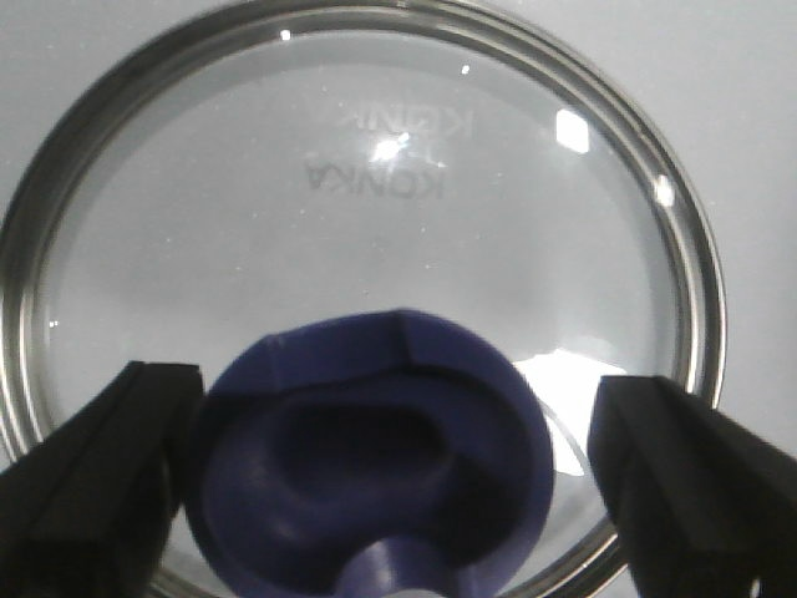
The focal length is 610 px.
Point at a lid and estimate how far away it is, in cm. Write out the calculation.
Pixel: (425, 165)
Edges: (29, 171), (722, 362)
Span in pixels = √((722 - 29)² + (362 - 171)²) = 719 px
Actual span ≈ 17.4 cm
Depth = focal length · actual span / span in pixels = 610 · 17.4 / 719 = 14.8 cm
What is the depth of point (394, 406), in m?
0.099
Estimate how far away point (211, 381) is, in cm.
15.6
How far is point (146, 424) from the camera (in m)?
0.089
